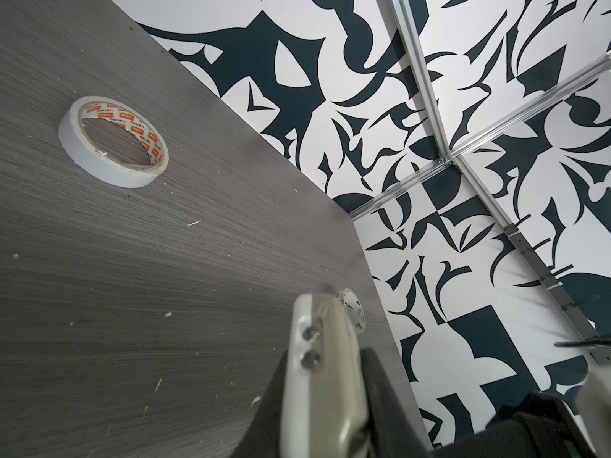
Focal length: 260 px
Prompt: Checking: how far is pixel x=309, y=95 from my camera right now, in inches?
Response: 24.9 inches.

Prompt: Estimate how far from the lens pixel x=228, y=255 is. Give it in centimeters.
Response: 37.4 centimeters.

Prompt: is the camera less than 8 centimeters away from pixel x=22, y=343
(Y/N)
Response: N.

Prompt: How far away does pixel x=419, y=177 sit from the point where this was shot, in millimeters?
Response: 942 millimeters.

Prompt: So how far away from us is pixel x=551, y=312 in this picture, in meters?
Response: 0.625 meters.

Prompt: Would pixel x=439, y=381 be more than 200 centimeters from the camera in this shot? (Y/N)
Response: N.

